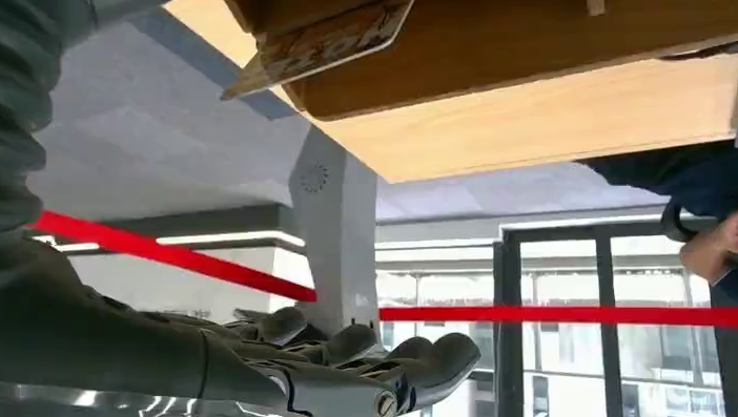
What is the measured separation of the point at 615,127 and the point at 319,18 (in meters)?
0.406

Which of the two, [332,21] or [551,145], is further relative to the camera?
[551,145]

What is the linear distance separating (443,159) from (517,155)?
0.085 m

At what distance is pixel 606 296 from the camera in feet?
9.369

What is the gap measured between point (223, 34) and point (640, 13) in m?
0.284

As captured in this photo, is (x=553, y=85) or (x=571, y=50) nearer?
(x=571, y=50)

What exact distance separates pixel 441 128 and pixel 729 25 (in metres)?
0.358

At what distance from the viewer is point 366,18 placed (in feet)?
0.417

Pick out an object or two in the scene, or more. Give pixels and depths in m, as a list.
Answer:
- card (324, 44): 0.126 m

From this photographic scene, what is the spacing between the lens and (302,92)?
17.1 centimetres

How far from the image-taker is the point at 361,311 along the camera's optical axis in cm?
122.7

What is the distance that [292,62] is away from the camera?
0.126m

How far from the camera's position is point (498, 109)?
422mm

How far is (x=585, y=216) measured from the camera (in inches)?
115.92

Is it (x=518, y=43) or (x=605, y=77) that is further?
(x=605, y=77)

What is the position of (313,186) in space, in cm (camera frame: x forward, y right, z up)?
(130.7, -16.0, 6.3)

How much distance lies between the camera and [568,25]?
0.131m

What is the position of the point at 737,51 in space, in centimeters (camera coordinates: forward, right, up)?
(32.3, 25.2, 10.7)
